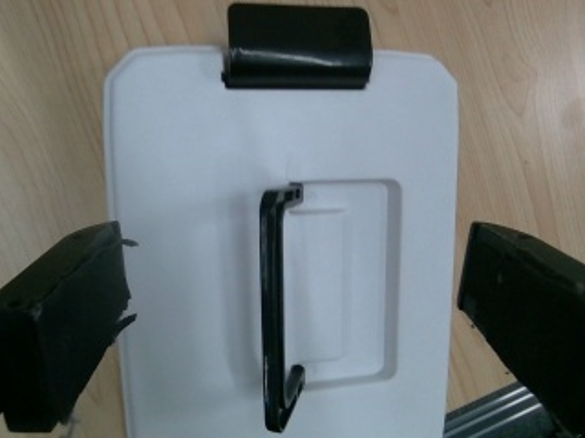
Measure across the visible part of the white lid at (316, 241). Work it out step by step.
Physical size ~ 16.3 cm
Edges: (138, 241), (454, 241)
Size in pixels = 454 - 138 = 316 px
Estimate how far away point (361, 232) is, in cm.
20.5
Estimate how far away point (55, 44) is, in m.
0.19
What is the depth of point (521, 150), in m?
0.24
